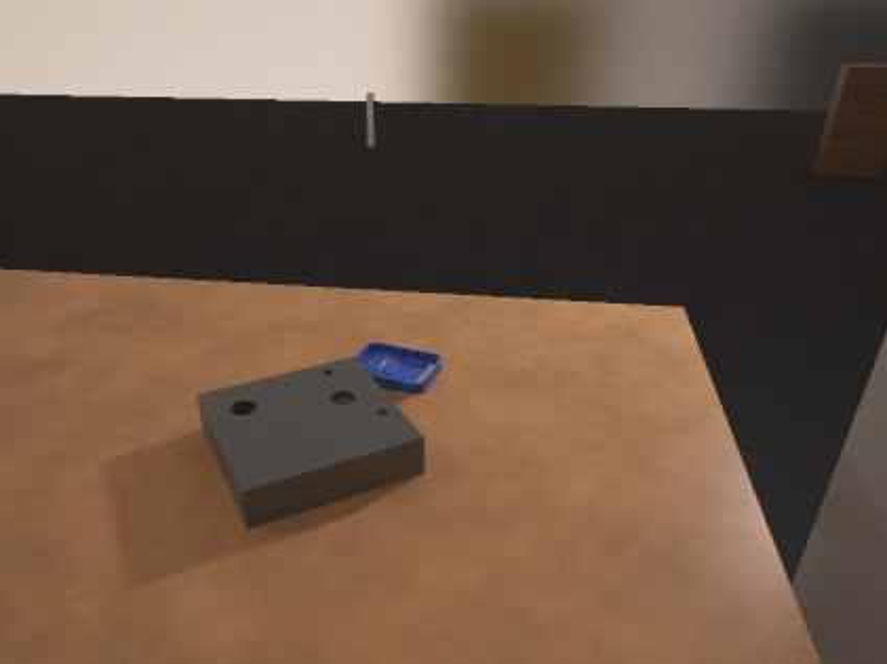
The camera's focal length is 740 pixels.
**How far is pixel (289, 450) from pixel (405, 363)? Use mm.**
200

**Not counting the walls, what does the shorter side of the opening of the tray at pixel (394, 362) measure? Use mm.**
55

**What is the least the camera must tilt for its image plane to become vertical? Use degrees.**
28

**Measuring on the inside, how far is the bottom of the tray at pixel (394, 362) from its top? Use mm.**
9

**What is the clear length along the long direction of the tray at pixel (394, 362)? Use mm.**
74

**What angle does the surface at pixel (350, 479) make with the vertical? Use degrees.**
0

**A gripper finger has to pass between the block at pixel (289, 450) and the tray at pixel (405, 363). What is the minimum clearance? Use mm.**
11

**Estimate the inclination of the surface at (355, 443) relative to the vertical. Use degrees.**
90

